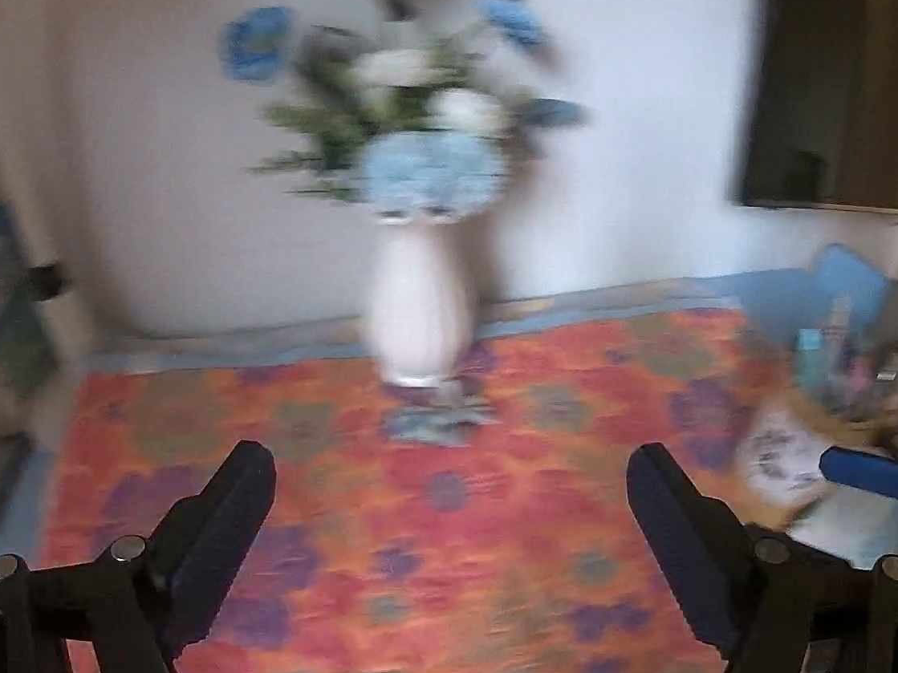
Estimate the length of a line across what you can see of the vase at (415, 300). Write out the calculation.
Physical size ≈ 8.8 cm
Edges: (371, 294), (473, 308)
Size in pixels = √((473 − 371)² + (308 − 294)²) = 103 px
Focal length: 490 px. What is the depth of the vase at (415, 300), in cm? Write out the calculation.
Depth = focal length × physical size ÷ size in pixels = 490 × 8.8 ÷ 103 = 41.9 cm
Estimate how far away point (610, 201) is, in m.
0.537
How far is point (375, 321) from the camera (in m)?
0.415
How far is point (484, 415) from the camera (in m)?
0.404
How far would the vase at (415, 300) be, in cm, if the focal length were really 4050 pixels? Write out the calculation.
Depth = focal length × physical size ÷ size in pixels = 4050 × 8.8 ÷ 103 = 346.0 cm
